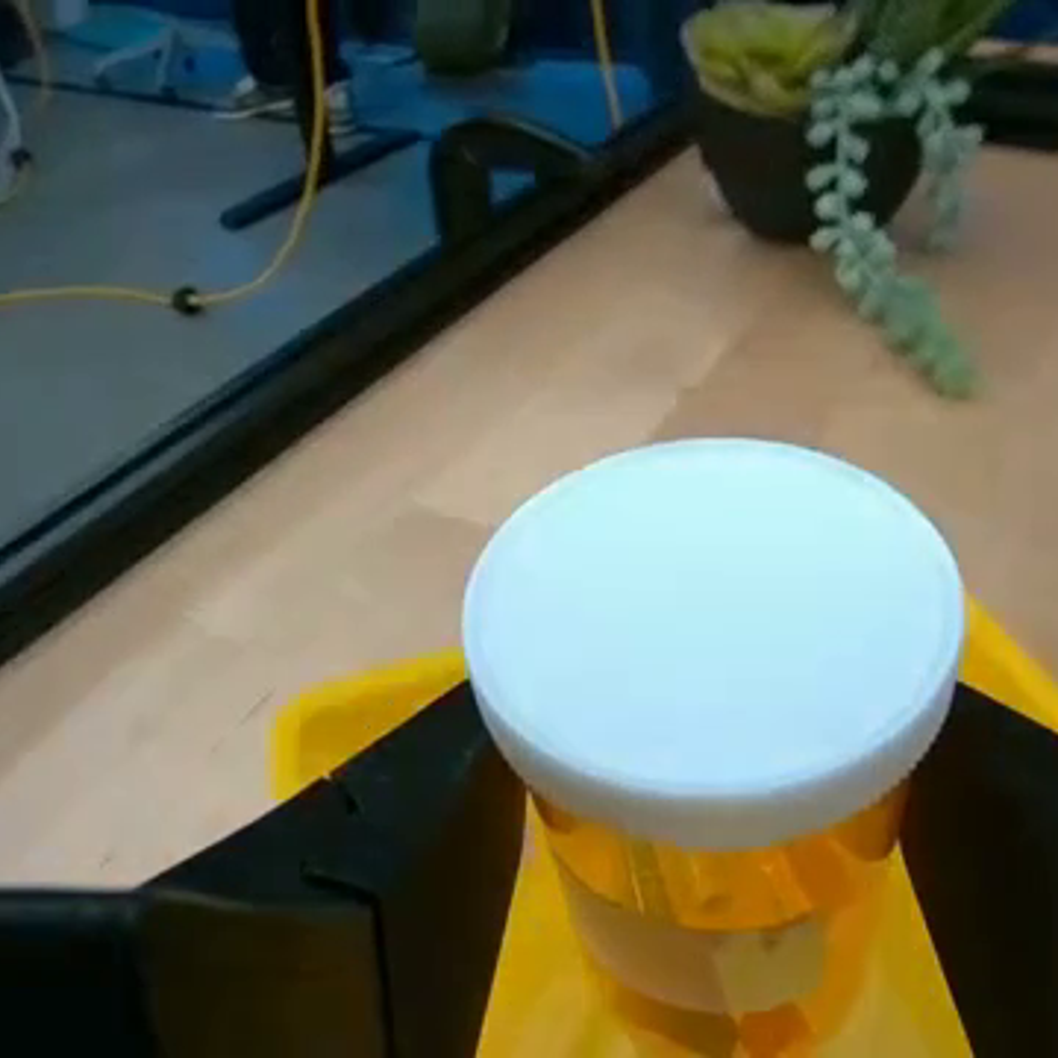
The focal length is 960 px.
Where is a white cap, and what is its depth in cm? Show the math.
Location: (715, 621)
Endpoints: (465, 645), (959, 645)
Size in pixels = 959 - 465 = 494 px
True size ~ 4.1 cm
Depth = focal length * true size / size in pixels = 960 * 4.1 / 494 = 8.0 cm
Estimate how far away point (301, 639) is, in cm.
23.8
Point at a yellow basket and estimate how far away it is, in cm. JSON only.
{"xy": [357, 700], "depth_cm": 14.6}
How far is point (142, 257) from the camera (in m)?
2.538
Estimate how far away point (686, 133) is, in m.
0.471
